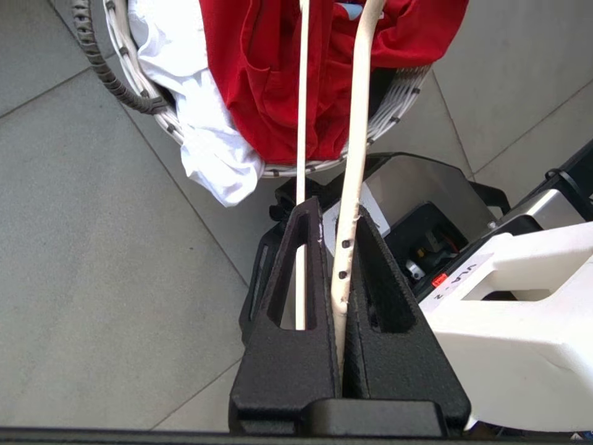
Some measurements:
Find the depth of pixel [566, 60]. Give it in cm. 106.0 centimetres
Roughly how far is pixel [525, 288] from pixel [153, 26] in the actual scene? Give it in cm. 44.6 centimetres
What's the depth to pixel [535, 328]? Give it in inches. 10.3 inches
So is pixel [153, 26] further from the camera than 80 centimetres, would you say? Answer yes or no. no
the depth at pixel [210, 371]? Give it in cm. 83.8 centimetres
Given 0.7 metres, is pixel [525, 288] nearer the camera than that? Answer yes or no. yes
